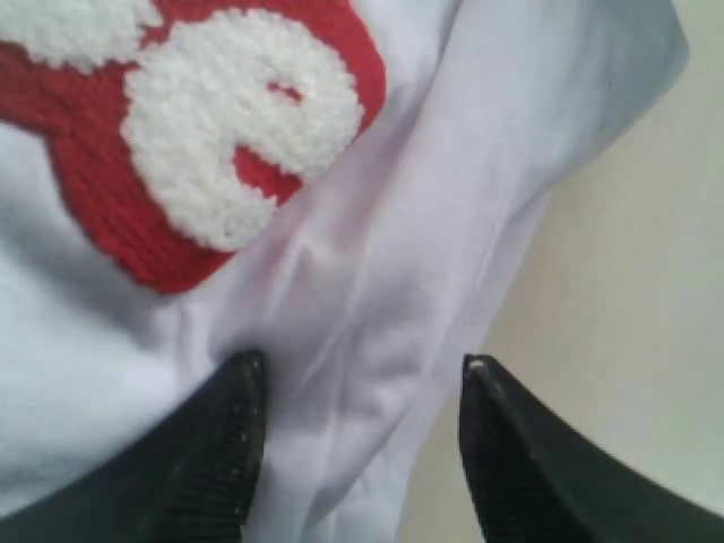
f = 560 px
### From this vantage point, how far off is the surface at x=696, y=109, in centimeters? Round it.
27 cm.

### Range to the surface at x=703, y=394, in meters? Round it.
0.28 m, roughly.

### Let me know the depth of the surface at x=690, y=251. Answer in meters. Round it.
About 0.27 m from the camera.

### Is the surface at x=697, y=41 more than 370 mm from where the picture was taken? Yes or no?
No.

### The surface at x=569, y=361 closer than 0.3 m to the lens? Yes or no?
Yes.

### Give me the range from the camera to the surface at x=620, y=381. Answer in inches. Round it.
It's roughly 9 in from the lens.

